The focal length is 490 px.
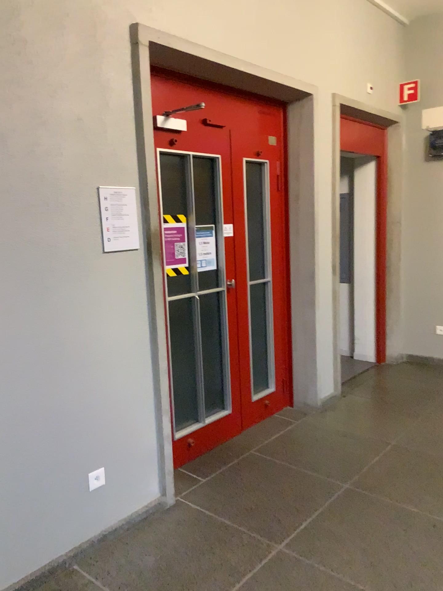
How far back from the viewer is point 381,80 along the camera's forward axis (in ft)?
14.3

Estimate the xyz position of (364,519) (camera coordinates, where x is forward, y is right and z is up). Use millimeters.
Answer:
(2459, 725, -1160)

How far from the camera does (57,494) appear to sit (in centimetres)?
217

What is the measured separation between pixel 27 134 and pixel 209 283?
1522mm

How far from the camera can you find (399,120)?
185 inches

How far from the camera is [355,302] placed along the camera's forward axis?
4875 mm

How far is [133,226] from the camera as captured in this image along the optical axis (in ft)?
7.85

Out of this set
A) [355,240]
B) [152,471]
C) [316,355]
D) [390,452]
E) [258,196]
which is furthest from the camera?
[355,240]

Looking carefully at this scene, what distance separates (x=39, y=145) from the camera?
6.55ft

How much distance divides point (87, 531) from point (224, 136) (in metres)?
2.40

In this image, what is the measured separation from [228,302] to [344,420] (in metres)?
1.29

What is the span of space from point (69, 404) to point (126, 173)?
1.11m

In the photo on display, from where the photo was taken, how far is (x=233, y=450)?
10.7 feet

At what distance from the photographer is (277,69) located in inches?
123

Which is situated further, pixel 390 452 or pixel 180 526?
pixel 390 452

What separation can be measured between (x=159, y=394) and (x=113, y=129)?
1.34 m

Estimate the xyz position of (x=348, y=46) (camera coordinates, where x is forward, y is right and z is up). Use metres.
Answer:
(3.89, 1.02, 1.94)

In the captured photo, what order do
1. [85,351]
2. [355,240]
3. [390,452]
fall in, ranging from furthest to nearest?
[355,240], [390,452], [85,351]

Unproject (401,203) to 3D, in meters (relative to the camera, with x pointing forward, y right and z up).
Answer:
(4.82, 1.78, 0.85)

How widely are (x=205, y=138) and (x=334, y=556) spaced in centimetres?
239

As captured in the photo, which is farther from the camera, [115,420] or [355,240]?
[355,240]

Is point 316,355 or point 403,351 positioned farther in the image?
point 403,351

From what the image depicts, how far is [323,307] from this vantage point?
12.5 feet
